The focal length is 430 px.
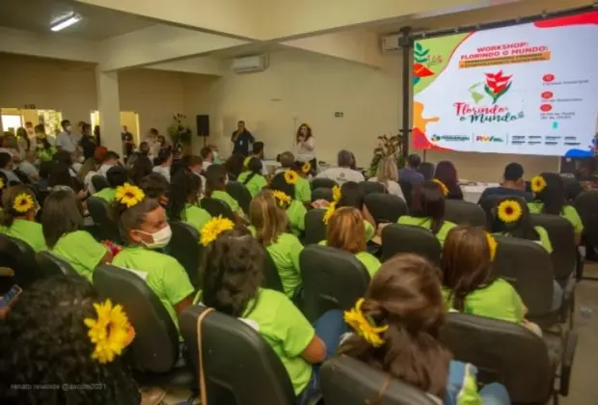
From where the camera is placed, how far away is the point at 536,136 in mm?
6004

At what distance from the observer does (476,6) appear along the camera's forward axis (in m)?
4.59

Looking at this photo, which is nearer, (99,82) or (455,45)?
(455,45)

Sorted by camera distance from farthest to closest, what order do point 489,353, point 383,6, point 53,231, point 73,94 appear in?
point 73,94 → point 383,6 → point 53,231 → point 489,353

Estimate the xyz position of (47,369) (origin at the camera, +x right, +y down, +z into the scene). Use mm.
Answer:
(-572, 381, 990)

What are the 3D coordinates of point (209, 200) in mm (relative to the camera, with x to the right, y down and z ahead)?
(-798, -22, 3891)

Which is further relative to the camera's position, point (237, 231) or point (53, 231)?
point (53, 231)

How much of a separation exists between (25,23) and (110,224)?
18.7 feet

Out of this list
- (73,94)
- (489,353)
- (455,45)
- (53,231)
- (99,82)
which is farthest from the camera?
(73,94)

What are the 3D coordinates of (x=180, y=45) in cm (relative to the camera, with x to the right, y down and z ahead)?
(-193, -257, 712)

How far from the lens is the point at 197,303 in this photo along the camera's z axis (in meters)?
1.63

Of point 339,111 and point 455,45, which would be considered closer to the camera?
point 455,45

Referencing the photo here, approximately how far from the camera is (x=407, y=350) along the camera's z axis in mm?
1096

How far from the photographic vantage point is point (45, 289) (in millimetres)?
1059

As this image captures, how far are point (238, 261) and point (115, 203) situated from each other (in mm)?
1166

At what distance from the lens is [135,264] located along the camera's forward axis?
77.2 inches

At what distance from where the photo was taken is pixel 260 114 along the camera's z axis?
1095 cm

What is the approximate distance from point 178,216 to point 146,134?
9.77m

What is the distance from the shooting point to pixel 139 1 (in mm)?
4742

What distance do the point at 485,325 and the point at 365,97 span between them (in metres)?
8.09

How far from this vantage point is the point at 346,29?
558 centimetres

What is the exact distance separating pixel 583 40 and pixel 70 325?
6387 millimetres

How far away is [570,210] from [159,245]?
312cm
